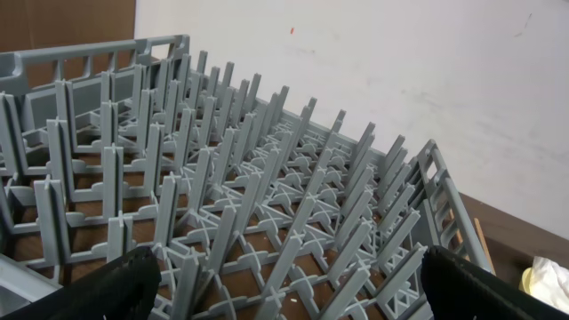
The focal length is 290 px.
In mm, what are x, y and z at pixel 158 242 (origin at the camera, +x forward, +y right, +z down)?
(253, -113, 72)

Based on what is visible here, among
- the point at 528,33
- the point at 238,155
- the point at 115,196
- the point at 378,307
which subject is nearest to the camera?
the point at 115,196

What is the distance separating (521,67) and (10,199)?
27.69 inches

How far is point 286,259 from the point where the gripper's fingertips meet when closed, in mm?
131

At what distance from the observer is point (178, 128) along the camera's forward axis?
1.426 feet

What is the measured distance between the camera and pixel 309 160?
46.1 cm

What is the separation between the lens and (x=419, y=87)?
21.09 inches

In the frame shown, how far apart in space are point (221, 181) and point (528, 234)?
0.577 meters

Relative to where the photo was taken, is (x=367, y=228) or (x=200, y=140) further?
(x=200, y=140)

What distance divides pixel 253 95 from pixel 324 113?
0.161 meters

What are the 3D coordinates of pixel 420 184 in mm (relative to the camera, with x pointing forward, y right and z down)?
(449, 210, 38)

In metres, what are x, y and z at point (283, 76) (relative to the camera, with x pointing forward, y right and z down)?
(0.597, -0.008, -0.173)

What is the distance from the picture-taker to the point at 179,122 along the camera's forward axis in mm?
448

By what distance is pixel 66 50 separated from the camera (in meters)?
0.323

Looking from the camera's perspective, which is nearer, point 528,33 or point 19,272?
point 19,272

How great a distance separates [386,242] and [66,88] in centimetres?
37.7

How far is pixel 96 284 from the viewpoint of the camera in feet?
0.232

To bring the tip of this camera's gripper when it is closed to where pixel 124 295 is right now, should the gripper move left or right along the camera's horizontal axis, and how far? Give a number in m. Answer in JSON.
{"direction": "left", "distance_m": 0.045}

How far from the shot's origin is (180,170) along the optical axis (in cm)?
34.5

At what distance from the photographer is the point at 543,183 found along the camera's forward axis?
54.3 centimetres

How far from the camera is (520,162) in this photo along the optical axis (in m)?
0.539

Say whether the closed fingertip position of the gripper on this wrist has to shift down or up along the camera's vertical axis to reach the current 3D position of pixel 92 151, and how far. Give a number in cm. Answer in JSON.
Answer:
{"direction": "up", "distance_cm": 4.4}

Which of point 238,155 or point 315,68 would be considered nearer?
point 238,155

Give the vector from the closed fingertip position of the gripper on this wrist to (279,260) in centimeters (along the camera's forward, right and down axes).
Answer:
(12.7, -0.5, 4.3)

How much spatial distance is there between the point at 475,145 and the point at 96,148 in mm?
621

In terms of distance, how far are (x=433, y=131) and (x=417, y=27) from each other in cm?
19.4

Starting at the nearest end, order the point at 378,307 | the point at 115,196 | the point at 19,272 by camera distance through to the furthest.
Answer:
the point at 19,272
the point at 115,196
the point at 378,307
